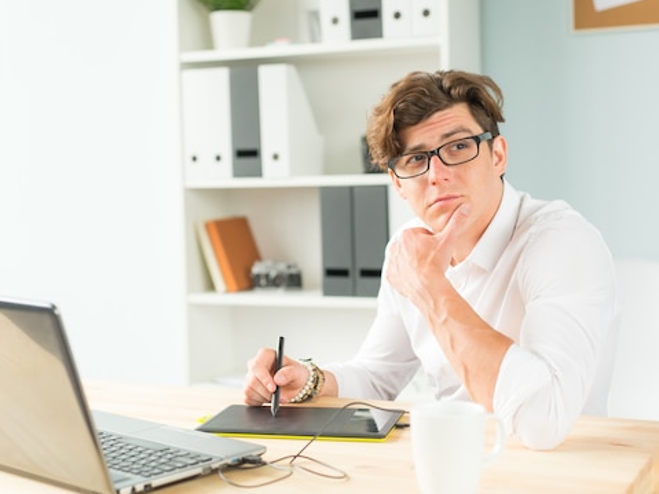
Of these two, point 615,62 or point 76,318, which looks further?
point 76,318

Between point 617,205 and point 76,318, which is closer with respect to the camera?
point 617,205

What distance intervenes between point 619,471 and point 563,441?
0.15 m

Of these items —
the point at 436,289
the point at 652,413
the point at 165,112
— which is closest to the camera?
the point at 436,289

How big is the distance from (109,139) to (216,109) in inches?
28.9

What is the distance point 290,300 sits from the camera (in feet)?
10.1

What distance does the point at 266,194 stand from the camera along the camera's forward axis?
11.1ft

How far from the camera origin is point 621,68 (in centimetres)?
298

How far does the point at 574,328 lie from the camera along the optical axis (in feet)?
5.26

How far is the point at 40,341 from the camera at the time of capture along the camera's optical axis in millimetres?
1199

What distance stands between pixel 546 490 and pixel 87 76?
9.22ft

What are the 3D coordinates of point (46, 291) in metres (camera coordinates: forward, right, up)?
(3.86, -1.02, -0.16)

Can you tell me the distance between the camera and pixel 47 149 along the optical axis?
3.79 metres

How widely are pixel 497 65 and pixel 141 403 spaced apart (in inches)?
68.0

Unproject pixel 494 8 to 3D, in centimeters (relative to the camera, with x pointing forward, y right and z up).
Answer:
(310, 47, 68)

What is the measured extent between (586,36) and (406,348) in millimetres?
1325

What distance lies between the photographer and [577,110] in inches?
120

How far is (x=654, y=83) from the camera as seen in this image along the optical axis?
9.69ft

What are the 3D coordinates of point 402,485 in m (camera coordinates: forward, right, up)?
(1.31, 0.09, -0.29)

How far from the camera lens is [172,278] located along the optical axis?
12.1ft

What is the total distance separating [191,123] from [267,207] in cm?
39

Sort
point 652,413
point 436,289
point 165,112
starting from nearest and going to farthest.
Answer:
1. point 436,289
2. point 652,413
3. point 165,112

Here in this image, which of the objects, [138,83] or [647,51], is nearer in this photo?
[647,51]
